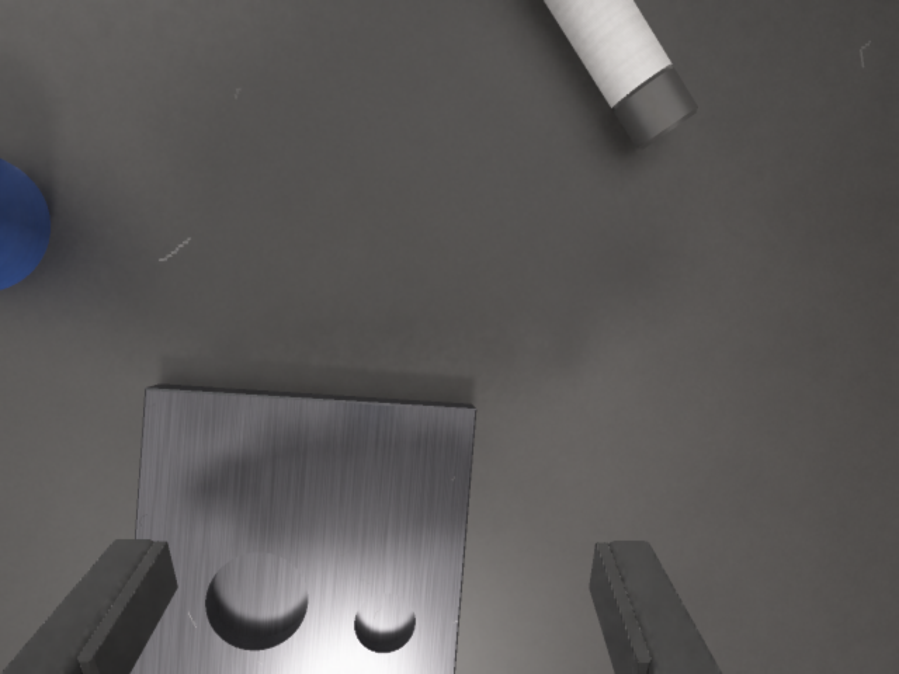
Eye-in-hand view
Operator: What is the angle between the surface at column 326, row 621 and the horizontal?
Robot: 0 deg.
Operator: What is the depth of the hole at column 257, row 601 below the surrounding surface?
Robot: 0.6cm.
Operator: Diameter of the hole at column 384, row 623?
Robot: 1.5cm.
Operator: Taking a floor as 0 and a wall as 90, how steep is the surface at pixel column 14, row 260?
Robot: 87 deg.
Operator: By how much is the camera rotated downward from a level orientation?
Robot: 84 deg.
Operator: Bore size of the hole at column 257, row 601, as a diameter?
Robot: 2.3cm.
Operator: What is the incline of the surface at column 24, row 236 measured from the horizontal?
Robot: 87 deg.
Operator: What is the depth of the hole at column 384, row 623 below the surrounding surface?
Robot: 0.4cm.
